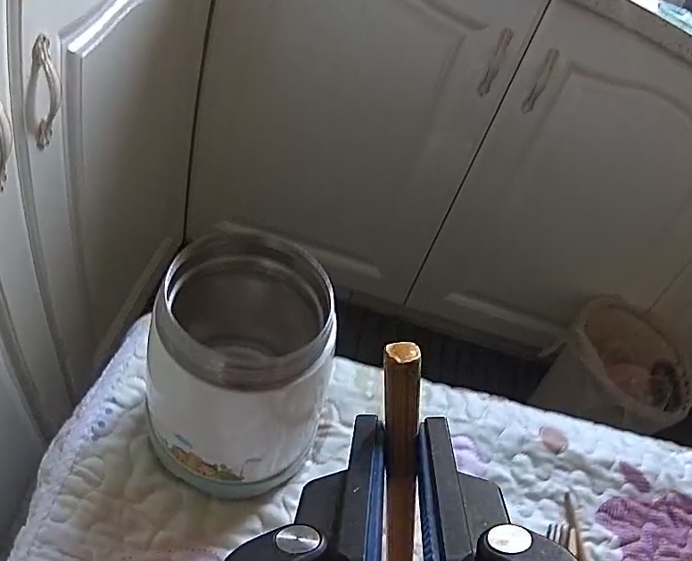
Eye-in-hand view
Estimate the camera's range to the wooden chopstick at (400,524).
The range from the camera to the wooden chopstick at (400,524) is 11.6 centimeters.
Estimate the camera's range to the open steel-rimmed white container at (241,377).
The range from the camera to the open steel-rimmed white container at (241,377) is 23.1 centimeters.
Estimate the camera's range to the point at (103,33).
The range from the camera to the point at (103,33) is 47.7 centimeters.
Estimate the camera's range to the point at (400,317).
The range from the camera to the point at (400,317) is 112.2 centimeters.
